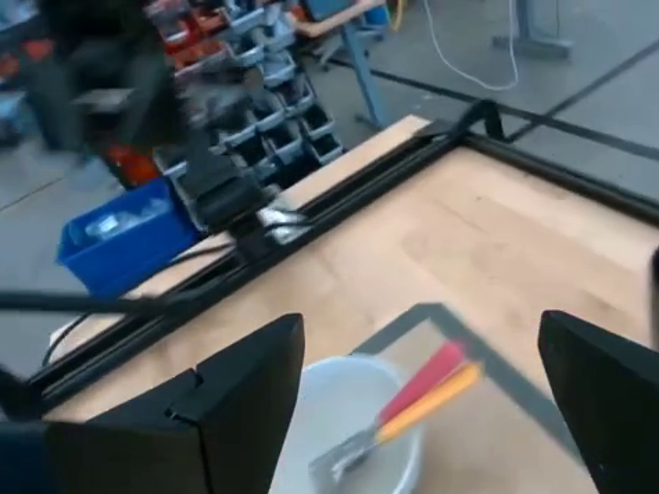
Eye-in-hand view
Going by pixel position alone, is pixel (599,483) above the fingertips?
No

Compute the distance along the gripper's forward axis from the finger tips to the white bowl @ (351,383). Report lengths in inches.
Roughly 9.3 inches

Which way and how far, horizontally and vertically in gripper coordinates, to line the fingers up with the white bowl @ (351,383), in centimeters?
3.3 centimeters to the left, 19.4 centimeters down

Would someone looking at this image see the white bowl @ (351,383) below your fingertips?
Yes

